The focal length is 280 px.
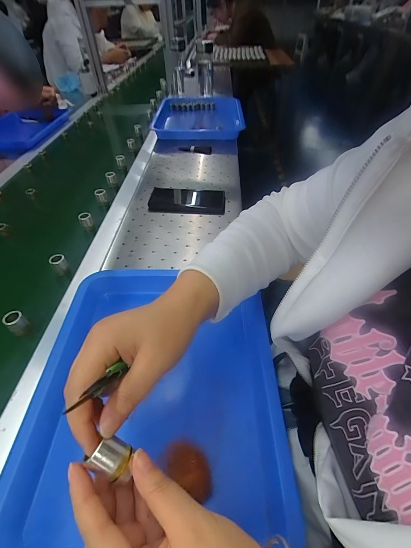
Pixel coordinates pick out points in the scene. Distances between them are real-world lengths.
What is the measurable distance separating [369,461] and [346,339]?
0.279 ft

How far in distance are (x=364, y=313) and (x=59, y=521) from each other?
12.36 inches

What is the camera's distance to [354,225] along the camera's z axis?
0.699ft

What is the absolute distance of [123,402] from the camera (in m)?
0.189

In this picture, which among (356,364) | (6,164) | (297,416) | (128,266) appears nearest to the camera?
(356,364)

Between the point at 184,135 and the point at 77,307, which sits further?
the point at 184,135

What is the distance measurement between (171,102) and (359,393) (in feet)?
3.909

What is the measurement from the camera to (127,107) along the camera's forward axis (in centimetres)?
114.4

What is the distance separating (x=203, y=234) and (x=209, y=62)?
0.990 metres

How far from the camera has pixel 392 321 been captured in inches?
8.32

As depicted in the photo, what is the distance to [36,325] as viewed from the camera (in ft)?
1.297

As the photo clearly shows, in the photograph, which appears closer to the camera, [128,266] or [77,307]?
[77,307]

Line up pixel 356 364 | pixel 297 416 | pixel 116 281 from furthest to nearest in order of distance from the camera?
pixel 116 281, pixel 297 416, pixel 356 364

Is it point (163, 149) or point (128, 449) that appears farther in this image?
point (163, 149)

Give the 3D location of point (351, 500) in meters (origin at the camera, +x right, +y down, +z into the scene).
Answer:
(0.113, 0.175, 0.218)

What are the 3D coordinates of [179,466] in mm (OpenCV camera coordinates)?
(-24, 183, 268)

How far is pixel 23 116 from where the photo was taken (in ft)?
3.397

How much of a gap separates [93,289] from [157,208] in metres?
0.271

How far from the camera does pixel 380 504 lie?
0.609ft

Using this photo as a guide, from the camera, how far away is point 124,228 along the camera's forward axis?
1.792 ft

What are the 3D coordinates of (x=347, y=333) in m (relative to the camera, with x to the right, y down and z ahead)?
(0.118, 0.049, 0.235)

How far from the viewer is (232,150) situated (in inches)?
34.08

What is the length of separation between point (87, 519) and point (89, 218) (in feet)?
1.603
